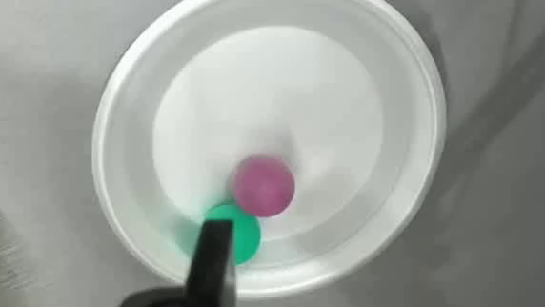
Work out whether pixel (518,30) or pixel (74,24) is the more distant one.

Pixel (518,30)

Work out whether pixel (340,47) or pixel (508,146) is the more distant one.

Pixel (508,146)

Is pixel (479,80) less than 1000 millimetres out from the lens? Answer yes or no.

Yes

Work out how far pixel (74,24) is from pixel (340,47).

160 millimetres

Could you estimate how far pixel (367,248) is from the camera?

483 millimetres

Find the depth of pixel (71,235).

457 millimetres

